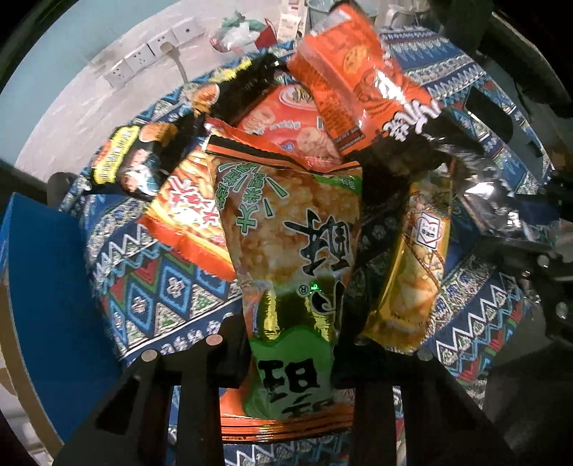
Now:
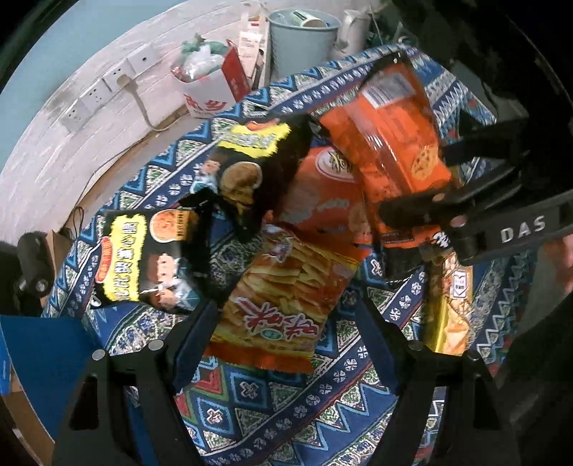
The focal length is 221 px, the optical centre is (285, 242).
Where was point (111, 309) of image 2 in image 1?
[100, 201]
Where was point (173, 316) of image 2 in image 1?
[139, 207]
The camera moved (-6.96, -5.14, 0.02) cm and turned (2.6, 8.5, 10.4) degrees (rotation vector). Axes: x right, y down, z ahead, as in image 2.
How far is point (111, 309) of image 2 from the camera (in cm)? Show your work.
Same point in image 1: (100, 201)
Lens distortion: too large to triangulate
Depth ≈ 13.6 cm
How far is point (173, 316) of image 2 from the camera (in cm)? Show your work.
Same point in image 1: (139, 207)
Lens distortion: too large to triangulate
Depth ≈ 14.1 cm
